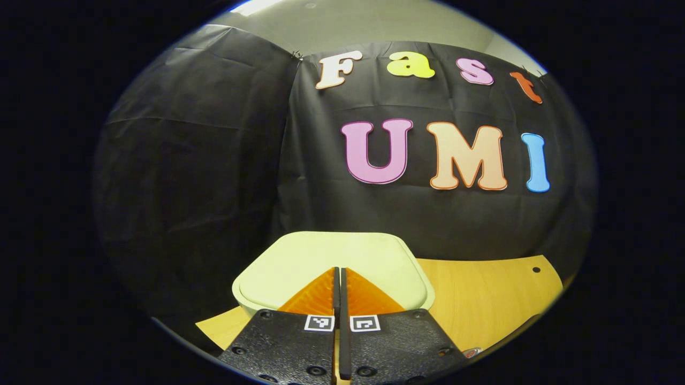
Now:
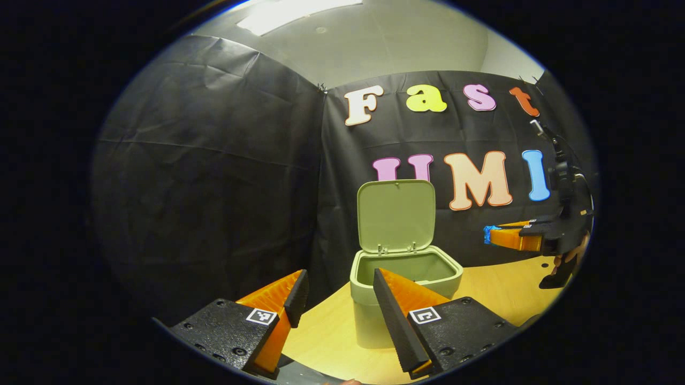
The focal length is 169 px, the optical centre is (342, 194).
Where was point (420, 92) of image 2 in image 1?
[405, 58]
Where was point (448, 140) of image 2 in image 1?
[433, 107]
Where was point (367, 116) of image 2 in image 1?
[340, 79]
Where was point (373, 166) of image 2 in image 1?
[341, 131]
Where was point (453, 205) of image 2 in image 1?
[434, 182]
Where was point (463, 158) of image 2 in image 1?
[451, 128]
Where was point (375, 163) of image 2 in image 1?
[344, 128]
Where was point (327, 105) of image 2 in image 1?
[300, 71]
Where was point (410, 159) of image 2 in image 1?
[385, 124]
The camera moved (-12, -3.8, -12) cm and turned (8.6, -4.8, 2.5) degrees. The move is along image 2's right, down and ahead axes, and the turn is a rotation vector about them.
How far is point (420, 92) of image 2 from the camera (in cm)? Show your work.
In image 1: (405, 58)
Lens distortion: too large to triangulate
Estimated depth ≈ 71.6 cm
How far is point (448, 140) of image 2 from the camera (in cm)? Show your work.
In image 1: (433, 107)
Lens distortion: too large to triangulate
Estimated depth ≈ 66.7 cm
